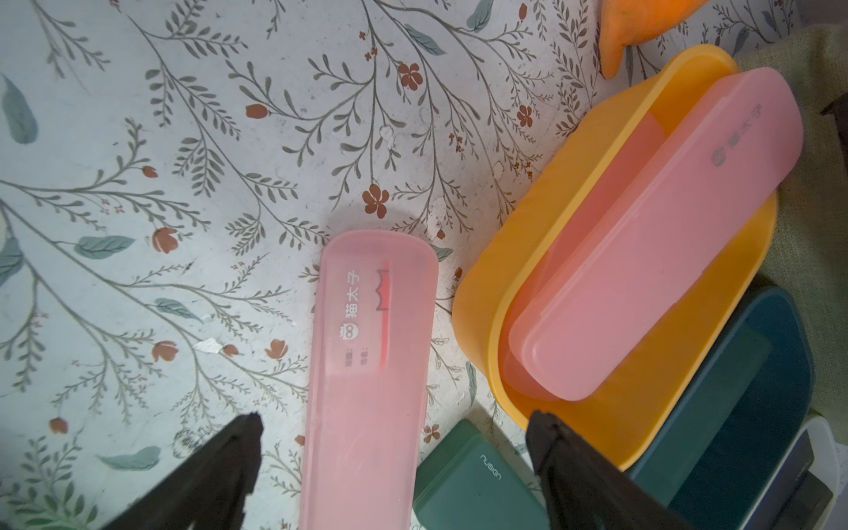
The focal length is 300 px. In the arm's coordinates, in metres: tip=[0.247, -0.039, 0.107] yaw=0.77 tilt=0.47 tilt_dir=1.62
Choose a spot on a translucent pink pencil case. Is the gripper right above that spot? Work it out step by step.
Translucent pink pencil case: pixel (375, 304)
Where the gripper would land: (358, 337)
Offset right in the image ≈ 0.010 m
Offset up in the image ≈ 0.018 m
Image right, in the arm's axes = (cos(yaw), sin(yaw)) = (cos(0.77), sin(0.77)) = (0.718, 0.696)
Image up, in the arm's axes = (-sin(yaw), cos(yaw)) = (-0.696, 0.718)
Move = offset right × image right + offset up × image up = 0.010 × (0.718, 0.696) + 0.018 × (-0.696, 0.718) = (-0.005, 0.020) m
Target = tip + move = (0.247, -0.039) + (-0.005, 0.020) = (0.242, -0.019) m
Length of the move = √((-0.005)² + 0.020²) = 0.021 m
Lined up (within 0.02 m)? 0.021 ≥ 0.02, so no
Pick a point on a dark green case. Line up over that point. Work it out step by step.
Dark green case: pixel (472, 494)
Where the gripper would land: (358, 337)
Offset right in the image ≈ 0.075 m
Offset up in the image ≈ -0.112 m
Image right, in the arm's axes = (cos(yaw), sin(yaw)) = (cos(0.77), sin(0.77)) = (0.718, 0.696)
Image up, in the arm's axes = (-sin(yaw), cos(yaw)) = (-0.696, 0.718)
Move = offset right × image right + offset up × image up = 0.075 × (0.718, 0.696) + (-0.112) × (-0.696, 0.718) = (0.132, -0.028) m
Target = tip + move = (0.247, -0.039) + (0.132, -0.028) = (0.379, -0.067) m
Length of the move = √(0.132² + (-0.028)²) = 0.135 m
Lined up before the move (within 0.02 m)? 0.135 ≥ 0.02, so no
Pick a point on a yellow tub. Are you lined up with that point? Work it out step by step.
Yellow tub: pixel (619, 418)
Where the gripper would land: (358, 337)
Offset right in the image ≈ 0.174 m
Offset up in the image ≈ -0.064 m
Image right, in the arm's axes = (cos(yaw), sin(yaw)) = (cos(0.77), sin(0.77)) = (0.718, 0.696)
Image up, in the arm's axes = (-sin(yaw), cos(yaw)) = (-0.696, 0.718)
Move = offset right × image right + offset up × image up = 0.174 × (0.718, 0.696) + (-0.064) × (-0.696, 0.718) = (0.169, 0.075) m
Target = tip + move = (0.247, -0.039) + (0.169, 0.075) = (0.416, 0.036) m
Length of the move = √(0.169² + 0.075²) = 0.185 m
Lined up (within 0.02 m)? 0.185 ≥ 0.02, so no
